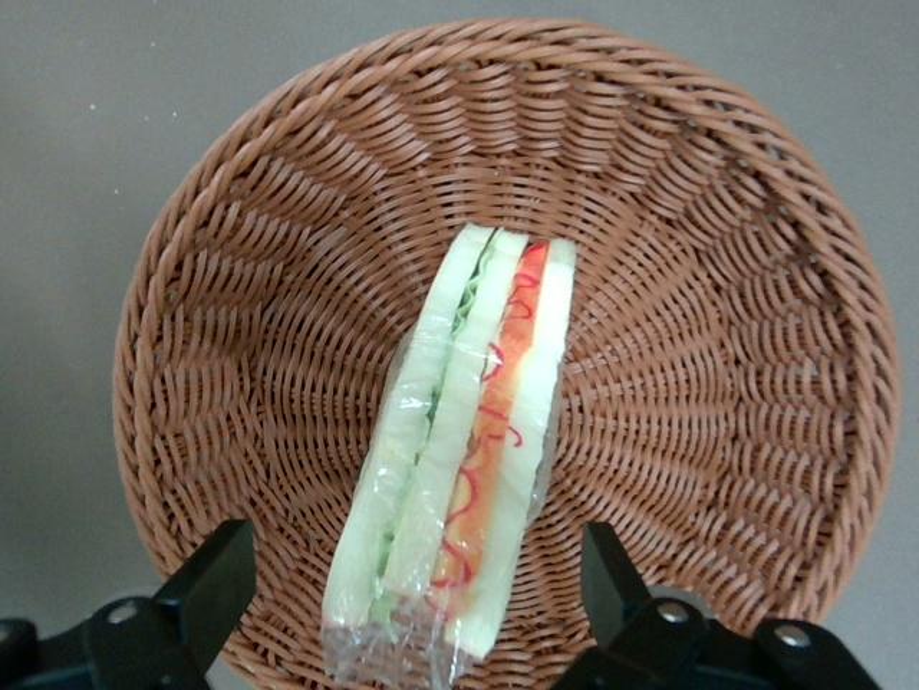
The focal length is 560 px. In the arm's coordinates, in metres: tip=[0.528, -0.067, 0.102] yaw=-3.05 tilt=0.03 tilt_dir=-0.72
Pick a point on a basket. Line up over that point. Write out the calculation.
Basket: pixel (733, 403)
Spot straight below the gripper: (422, 531)
Gap right in the picture ≈ 0.133 m
Gap up in the picture ≈ 0.015 m
Picture right, in the arm's axes = (cos(yaw), sin(yaw)) = (cos(-3.05), sin(-3.05)) = (-0.996, -0.091)
Picture up, in the arm's axes = (-sin(yaw), cos(yaw)) = (0.091, -0.996)
Move = gap right * picture right + gap up * picture up = 0.133 * (-0.996, -0.091) + 0.015 * (0.091, -0.996) = (-0.131, -0.027) m
Goal = tip + move = (0.528, -0.067) + (-0.131, -0.027) = (0.397, -0.094) m
Length of the move = sqrt((-0.131)^2 + (-0.027)^2) = 0.134 m
Lined up to begin with (within 0.02 m)? 0.134 >= 0.02, so no
